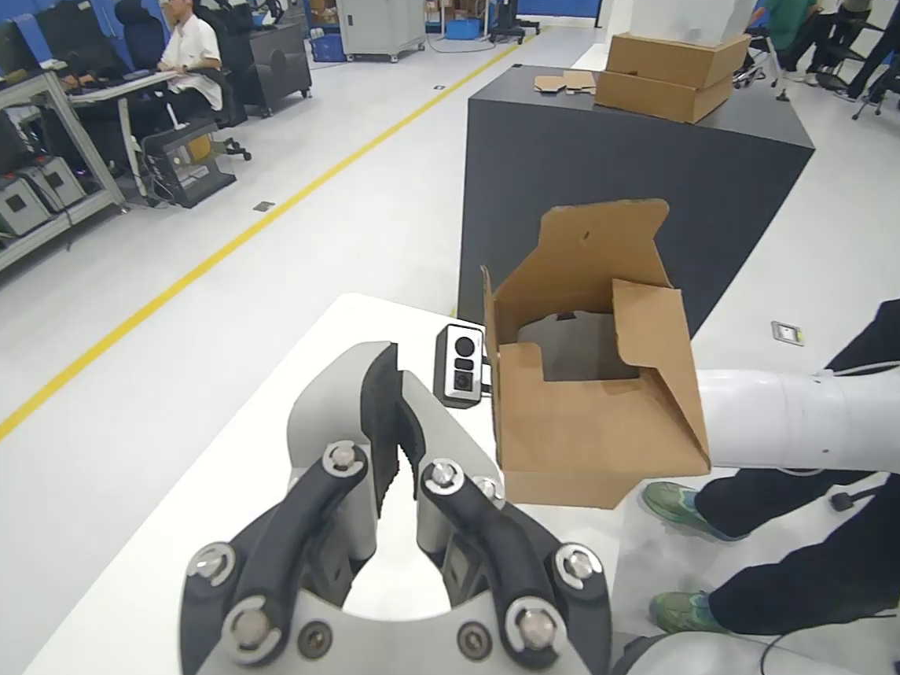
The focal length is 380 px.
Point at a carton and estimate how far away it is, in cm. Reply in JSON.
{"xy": [598, 407], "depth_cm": 15.3}
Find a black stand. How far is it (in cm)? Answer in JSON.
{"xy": [508, 27], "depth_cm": 513.5}
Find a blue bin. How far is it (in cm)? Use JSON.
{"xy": [459, 30], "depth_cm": 520.7}
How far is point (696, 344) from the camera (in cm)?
151.5
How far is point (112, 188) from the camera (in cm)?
253.3
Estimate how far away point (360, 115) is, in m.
3.625
